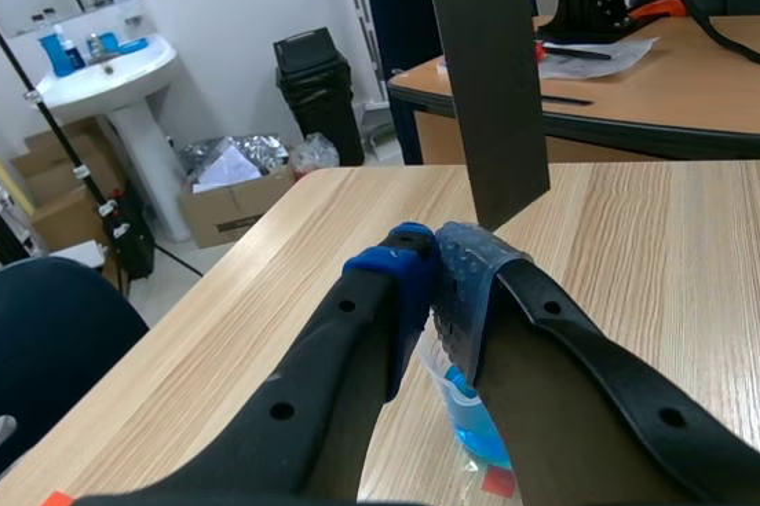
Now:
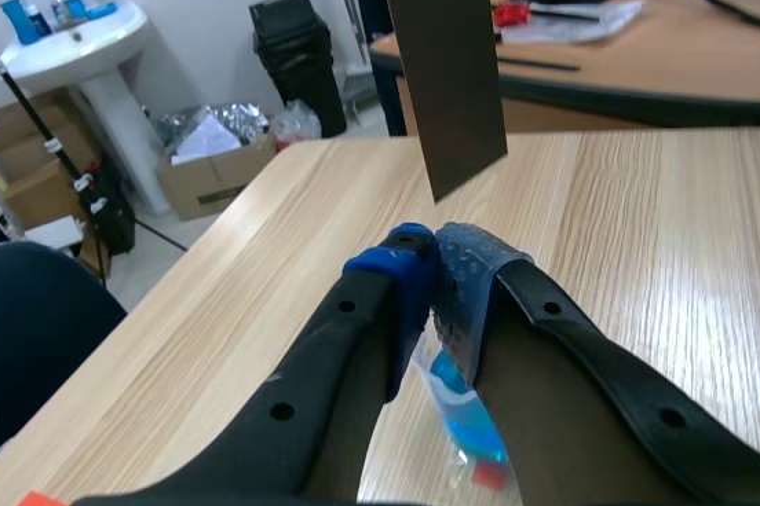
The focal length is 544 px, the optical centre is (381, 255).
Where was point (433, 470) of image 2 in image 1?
[444, 477]
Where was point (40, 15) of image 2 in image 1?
[75, 49]
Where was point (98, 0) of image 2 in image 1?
[130, 36]
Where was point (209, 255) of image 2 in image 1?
[231, 274]
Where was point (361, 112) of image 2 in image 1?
[378, 145]
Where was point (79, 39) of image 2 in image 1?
[110, 72]
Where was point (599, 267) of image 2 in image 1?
[609, 288]
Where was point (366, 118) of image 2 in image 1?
[383, 152]
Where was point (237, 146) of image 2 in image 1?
[257, 176]
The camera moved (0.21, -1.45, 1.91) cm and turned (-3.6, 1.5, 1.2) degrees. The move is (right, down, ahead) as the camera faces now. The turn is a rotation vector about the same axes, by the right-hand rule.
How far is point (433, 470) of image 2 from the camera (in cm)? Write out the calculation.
Match in image 1: (444, 477)
Lens distortion: small
Without the rotation = (444, 477) rotated by (3.6, -1.5, -1.2) degrees = (432, 436)
Disparity in y = 436 − 470 = -34 px
Pixels from centre = 436 − 255 = 181 px
Depth = (focal length × move down − pixels from centre × move ahead) ÷ disparity = (544 × (-1.45) − 181 × 1.91) ÷ (-34) = (-788.8 − 345.71) ÷ (-34) = -1134.51 ÷ (-34) = 33.4 cm
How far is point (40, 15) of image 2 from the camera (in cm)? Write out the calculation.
Match in image 1: (75, 49)
Lens distortion: small
Without the rotation = (75, 49) rotated by (3.6, -1.5, -1.2) degrees = (43, 12)
Disparity in x = 43 − 40 = 3 px, too small to triangulate
Estimated depth ≈ 214.2 cm
